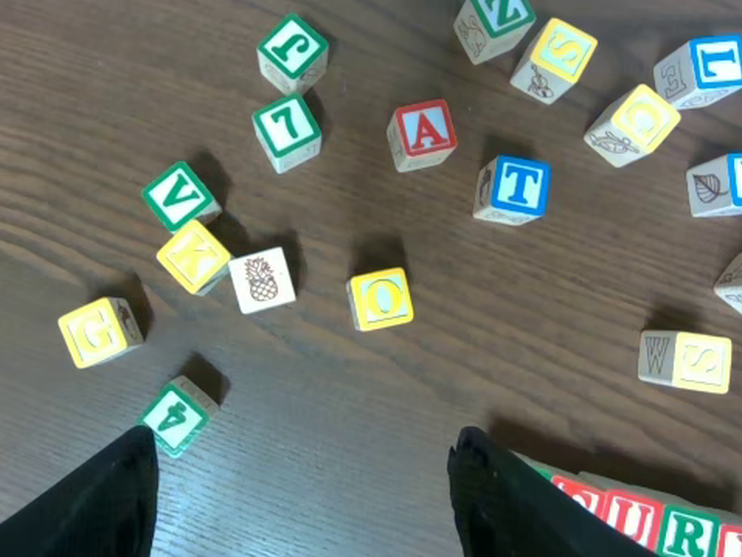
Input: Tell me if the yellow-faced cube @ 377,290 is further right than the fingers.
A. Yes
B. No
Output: A
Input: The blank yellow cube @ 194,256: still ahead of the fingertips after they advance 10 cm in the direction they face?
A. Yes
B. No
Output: A
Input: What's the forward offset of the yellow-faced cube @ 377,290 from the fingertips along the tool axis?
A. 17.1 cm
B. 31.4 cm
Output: A
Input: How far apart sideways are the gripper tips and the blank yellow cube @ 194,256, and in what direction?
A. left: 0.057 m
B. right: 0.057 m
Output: A
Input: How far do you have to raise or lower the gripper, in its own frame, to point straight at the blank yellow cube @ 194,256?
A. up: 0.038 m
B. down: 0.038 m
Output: B
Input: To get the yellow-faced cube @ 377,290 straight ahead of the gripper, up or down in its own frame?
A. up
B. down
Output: B
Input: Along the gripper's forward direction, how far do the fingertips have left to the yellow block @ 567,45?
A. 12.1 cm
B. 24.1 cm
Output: B
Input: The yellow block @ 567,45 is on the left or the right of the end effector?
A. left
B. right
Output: B
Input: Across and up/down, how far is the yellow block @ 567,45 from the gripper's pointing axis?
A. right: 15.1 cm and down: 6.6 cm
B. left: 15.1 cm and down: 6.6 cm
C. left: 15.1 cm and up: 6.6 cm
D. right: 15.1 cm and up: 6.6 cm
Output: D
